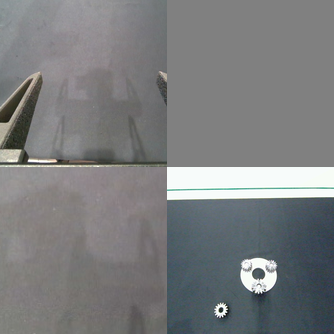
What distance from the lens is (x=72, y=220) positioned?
246 millimetres

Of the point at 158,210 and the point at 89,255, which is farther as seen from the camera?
the point at 158,210

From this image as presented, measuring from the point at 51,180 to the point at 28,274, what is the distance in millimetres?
74

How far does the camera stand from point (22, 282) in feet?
0.742

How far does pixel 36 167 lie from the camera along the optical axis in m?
0.253

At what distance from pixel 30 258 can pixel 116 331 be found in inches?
2.97

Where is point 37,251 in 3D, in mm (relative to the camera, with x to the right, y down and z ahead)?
(-32, 0, 234)

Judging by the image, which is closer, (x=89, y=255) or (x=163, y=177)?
(x=89, y=255)

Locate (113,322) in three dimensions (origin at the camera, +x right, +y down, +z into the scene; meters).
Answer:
(0.020, 0.048, 0.229)

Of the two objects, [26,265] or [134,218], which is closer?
[26,265]

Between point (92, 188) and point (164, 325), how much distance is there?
0.112 m

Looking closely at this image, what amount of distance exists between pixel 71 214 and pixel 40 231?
26mm

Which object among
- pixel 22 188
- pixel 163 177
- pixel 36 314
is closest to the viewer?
pixel 36 314

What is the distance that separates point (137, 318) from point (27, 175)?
12.9 centimetres

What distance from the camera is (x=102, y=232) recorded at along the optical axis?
0.247 metres

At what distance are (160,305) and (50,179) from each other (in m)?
0.122

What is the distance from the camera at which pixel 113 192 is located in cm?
25.9

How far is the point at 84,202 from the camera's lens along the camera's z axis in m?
0.252

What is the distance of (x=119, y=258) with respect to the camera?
0.244m

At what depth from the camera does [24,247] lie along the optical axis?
0.233 meters

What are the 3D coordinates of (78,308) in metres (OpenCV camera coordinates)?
(-0.003, 0.038, 0.228)

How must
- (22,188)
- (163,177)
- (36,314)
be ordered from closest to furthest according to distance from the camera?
(36,314) → (22,188) → (163,177)

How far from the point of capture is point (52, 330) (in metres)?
0.221
